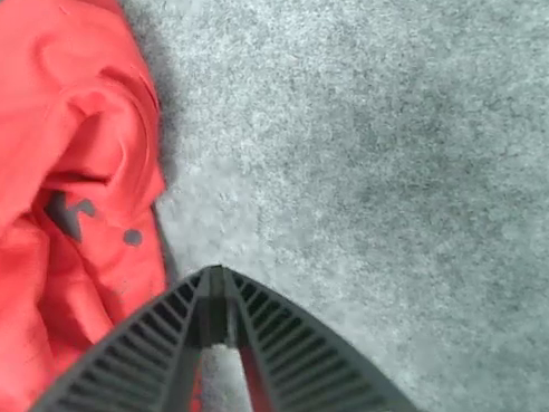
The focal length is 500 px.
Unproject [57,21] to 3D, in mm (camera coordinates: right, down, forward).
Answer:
(-97, -82, 221)

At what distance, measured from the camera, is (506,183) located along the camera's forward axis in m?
0.232

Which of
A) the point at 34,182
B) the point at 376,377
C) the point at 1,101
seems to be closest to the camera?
the point at 376,377

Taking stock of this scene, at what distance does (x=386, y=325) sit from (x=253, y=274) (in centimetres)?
6.5

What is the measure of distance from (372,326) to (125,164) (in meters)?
0.132

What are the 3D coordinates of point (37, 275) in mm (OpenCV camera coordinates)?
(-99, 29, 209)

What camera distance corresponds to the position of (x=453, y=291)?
231 millimetres

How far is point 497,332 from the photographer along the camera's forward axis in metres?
0.227

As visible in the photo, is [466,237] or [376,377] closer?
[376,377]

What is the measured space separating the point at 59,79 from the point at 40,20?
26 mm

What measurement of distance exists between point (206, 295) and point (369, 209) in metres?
0.136

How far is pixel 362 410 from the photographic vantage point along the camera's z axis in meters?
0.082

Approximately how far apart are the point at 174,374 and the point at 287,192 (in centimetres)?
15.9

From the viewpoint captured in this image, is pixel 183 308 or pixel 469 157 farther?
pixel 469 157

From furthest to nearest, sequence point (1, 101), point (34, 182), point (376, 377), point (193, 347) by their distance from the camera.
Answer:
point (1, 101), point (34, 182), point (193, 347), point (376, 377)

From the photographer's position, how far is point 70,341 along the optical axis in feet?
0.722

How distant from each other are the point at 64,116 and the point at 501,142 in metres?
0.193

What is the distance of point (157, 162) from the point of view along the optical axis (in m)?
0.232

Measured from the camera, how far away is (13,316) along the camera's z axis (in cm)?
20.0

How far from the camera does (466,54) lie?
239mm

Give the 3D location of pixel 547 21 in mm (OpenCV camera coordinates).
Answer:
(125, -84, 235)

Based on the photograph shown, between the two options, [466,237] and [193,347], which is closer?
[193,347]

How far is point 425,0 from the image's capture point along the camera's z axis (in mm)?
244
